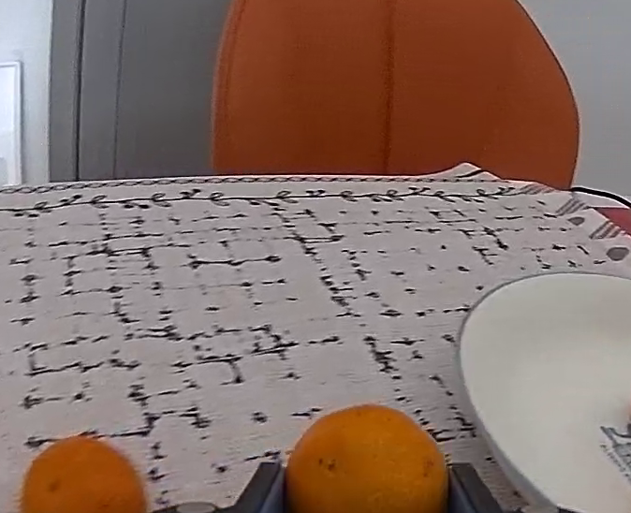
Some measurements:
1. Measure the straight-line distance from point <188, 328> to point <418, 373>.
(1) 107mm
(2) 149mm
1
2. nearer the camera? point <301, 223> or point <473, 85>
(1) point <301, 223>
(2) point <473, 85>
1
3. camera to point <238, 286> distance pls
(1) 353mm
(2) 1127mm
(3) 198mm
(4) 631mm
1
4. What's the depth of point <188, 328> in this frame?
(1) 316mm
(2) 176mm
1
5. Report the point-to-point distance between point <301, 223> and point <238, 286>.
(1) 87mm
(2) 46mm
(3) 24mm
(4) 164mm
1
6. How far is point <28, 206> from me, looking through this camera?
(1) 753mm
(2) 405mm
2
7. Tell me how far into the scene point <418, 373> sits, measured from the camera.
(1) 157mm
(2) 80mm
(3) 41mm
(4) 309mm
4
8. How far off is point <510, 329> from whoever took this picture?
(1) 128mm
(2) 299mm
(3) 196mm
2
